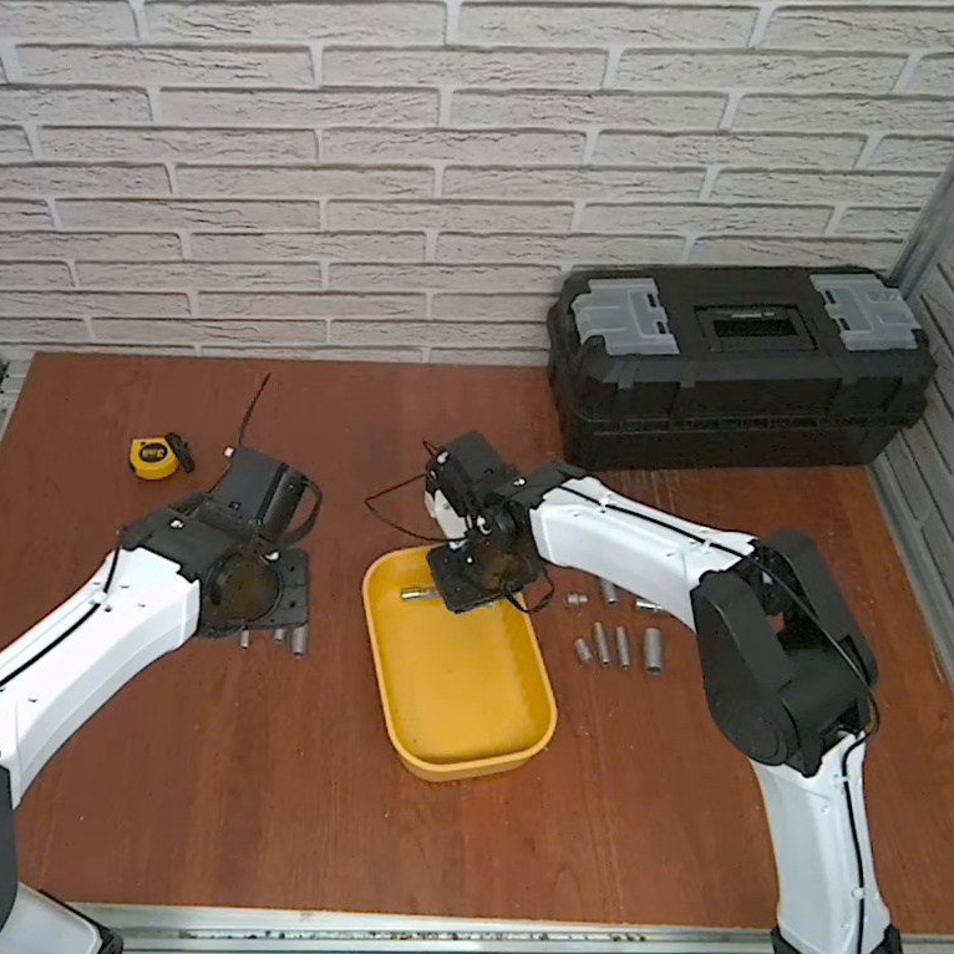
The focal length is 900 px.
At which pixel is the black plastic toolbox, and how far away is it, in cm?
(650, 366), 100.7 cm
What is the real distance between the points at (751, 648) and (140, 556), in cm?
39.0
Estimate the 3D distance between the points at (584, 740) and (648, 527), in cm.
35.7
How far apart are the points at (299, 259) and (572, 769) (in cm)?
67.6
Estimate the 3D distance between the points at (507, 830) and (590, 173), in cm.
71.9
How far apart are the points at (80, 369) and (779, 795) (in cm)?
99.2
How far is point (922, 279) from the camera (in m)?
1.104
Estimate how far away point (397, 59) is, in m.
0.938
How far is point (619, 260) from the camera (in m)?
1.140
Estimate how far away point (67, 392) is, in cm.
121.9
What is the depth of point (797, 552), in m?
0.577
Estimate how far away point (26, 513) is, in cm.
108.8
